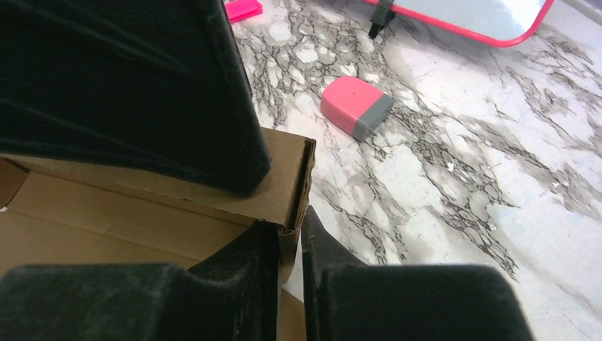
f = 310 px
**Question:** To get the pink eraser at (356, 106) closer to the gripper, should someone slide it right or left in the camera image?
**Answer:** left

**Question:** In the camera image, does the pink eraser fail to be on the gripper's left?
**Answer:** yes

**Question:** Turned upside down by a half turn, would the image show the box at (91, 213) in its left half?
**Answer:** no

